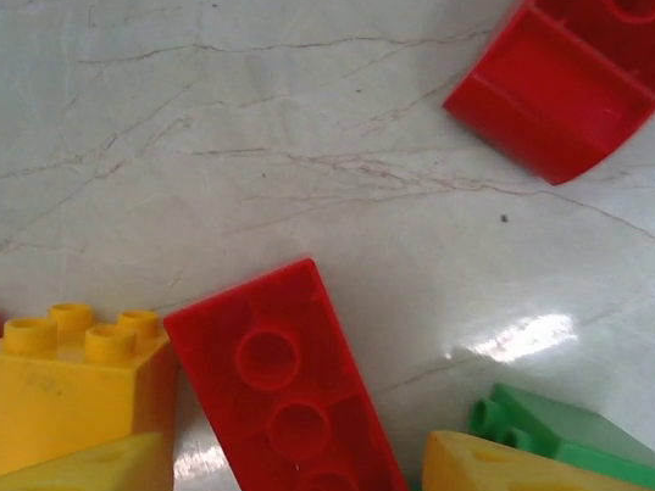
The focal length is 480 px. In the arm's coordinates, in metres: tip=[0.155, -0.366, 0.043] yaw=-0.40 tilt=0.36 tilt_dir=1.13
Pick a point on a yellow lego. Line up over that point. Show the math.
Yellow lego: at (68, 385)
Where the gripper would land: (296, 446)
Error right in the picture ≈ -0.042 m
Error up in the picture ≈ 0.016 m
Picture right, in the arm's axes = (cos(yaw), sin(yaw)) = (cos(-0.40), sin(-0.40)) = (0.921, -0.389)
Picture up, in the arm's axes = (-sin(yaw), cos(yaw)) = (0.389, 0.921)
Move = error right × picture right + error up × picture up = -0.042 × (0.921, -0.389) + 0.016 × (0.389, 0.921) = (-0.032, 0.031) m
New position = tip + move = (0.155, -0.366) + (-0.032, 0.031) = (0.123, -0.335) m
Length of the move = √((-0.032)² + 0.031²) = 0.045 m
Lined up to begin with (within 0.02 m)? 0.045 ≥ 0.02, so no
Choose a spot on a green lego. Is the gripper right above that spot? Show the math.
Green lego: at (569, 435)
Where the gripper would land: (296, 446)
Error right in the picture ≈ 0.052 m
Error up in the picture ≈ 0.005 m
Picture right, in the arm's axes = (cos(yaw), sin(yaw)) = (cos(-0.40), sin(-0.40)) = (0.921, -0.389)
Picture up, in the arm's axes = (-sin(yaw), cos(yaw)) = (0.389, 0.921)
Move = error right × picture right + error up × picture up = 0.052 × (0.921, -0.389) + 0.005 × (0.389, 0.921) = (0.050, -0.016) m
New position = tip + move = (0.155, -0.366) + (0.050, -0.016) = (0.205, -0.382) m
Length of the move = √(0.050² + (-0.016)²) = 0.052 m
Lined up (within 0.02 m)? 0.052 ≥ 0.02, so no
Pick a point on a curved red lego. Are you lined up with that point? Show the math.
Curved red lego: at (575, 74)
Where the gripper would land: (296, 446)
Error right in the picture ≈ 0.053 m
Error up in the picture ≈ 0.073 m
Picture right, in the arm's axes = (cos(yaw), sin(yaw)) = (cos(-0.40), sin(-0.40)) = (0.921, -0.389)
Picture up, in the arm's axes = (-sin(yaw), cos(yaw)) = (0.389, 0.921)
Move = error right × picture right + error up × picture up = 0.053 × (0.921, -0.389) + 0.073 × (0.389, 0.921) = (0.077, 0.047) m
New position = tip + move = (0.155, -0.366) + (0.077, 0.047) = (0.232, -0.319) m
Length of the move = √(0.077² + 0.047²) = 0.090 m
Lined up (within 0.02 m)? 0.090 ≥ 0.02, so no
